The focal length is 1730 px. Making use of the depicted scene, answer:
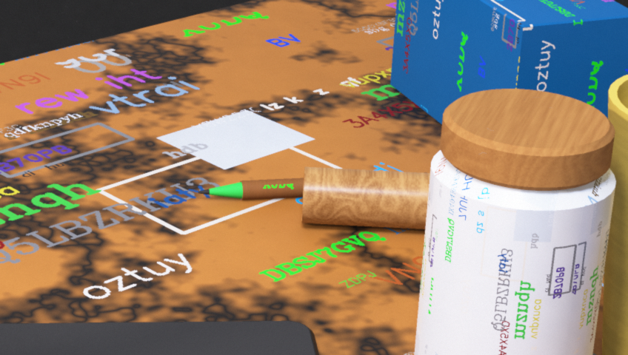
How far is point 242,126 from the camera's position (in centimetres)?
85.4

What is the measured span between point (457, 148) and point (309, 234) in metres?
0.19

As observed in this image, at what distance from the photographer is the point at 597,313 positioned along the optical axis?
597 mm

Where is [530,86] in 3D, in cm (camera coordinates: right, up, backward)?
(10.0, 4.2, -79.9)

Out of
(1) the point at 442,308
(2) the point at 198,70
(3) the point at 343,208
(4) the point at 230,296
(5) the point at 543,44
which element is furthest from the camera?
(2) the point at 198,70

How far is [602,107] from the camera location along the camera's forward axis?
0.82m

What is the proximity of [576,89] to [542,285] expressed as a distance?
0.844ft

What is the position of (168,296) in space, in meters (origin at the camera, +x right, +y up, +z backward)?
(-0.058, -0.047, -0.685)

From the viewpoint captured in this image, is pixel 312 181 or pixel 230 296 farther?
pixel 312 181

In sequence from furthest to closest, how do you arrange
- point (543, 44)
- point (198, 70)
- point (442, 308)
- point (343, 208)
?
point (198, 70) → point (543, 44) → point (343, 208) → point (442, 308)

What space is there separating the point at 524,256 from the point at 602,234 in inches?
1.22

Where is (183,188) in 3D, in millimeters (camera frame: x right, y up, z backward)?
(-59, -5, -782)

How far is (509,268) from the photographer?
56.8 cm

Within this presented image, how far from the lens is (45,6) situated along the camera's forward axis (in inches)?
130.78

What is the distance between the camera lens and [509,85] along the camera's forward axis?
31.59 inches

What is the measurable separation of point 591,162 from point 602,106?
0.27 m

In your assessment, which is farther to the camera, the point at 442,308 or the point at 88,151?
the point at 88,151

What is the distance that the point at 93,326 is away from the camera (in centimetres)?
64.3

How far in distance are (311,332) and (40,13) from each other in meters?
2.71

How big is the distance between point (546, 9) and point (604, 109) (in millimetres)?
56

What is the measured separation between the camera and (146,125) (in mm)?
849

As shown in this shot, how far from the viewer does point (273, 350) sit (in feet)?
2.08

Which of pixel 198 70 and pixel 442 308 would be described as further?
pixel 198 70
